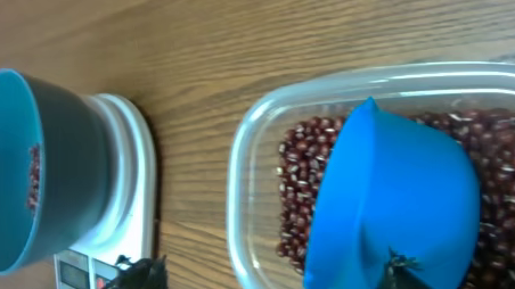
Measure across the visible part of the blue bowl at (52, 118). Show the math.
True size ≈ 13.8 cm
Edge pixels: (36, 79), (36, 261)
Size in pixels = 261 − 79 = 182 px
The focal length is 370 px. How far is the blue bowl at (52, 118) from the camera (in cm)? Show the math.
Depth = focal length × true size ÷ size in pixels = 370 × 13.8 ÷ 182 = 28.1 cm
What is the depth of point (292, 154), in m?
0.207
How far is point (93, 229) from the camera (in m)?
0.325
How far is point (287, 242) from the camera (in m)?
0.208
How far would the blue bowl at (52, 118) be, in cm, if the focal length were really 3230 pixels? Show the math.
Depth = focal length × true size ÷ size in pixels = 3230 × 13.8 ÷ 182 = 244.9 cm
